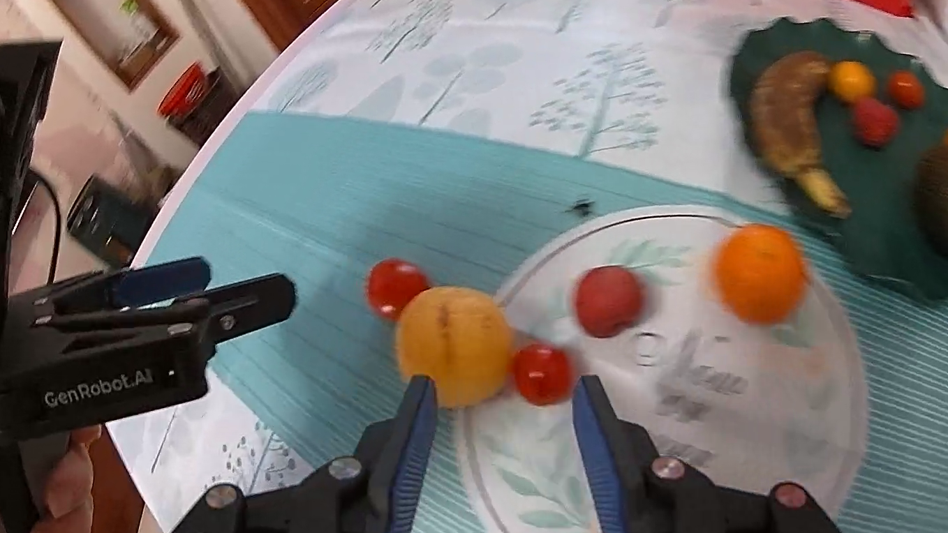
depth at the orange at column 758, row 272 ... 6.2 inches
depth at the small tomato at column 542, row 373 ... 6.9 inches
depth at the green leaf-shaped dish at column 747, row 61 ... 8.6 inches
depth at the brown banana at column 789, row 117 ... 6.8 inches
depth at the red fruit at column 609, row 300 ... 6.9 inches
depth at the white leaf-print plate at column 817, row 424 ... 5.8 inches
